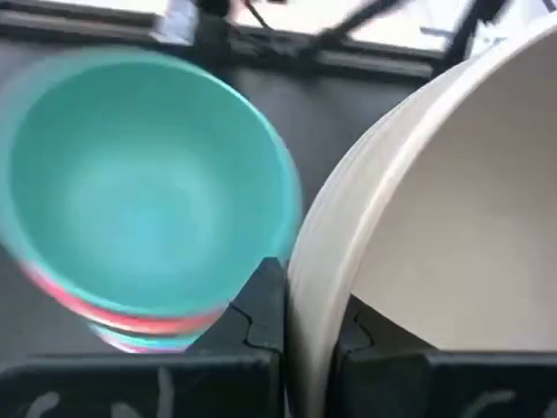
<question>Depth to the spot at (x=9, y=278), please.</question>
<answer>334 mm.</answer>
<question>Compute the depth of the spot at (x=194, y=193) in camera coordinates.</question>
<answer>231 mm.</answer>
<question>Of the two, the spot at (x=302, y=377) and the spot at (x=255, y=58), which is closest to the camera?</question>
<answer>The spot at (x=302, y=377).</answer>
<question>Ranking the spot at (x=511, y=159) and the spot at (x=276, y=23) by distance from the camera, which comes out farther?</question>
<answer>The spot at (x=276, y=23).</answer>
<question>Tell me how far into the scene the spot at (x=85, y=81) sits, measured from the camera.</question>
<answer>195 mm.</answer>
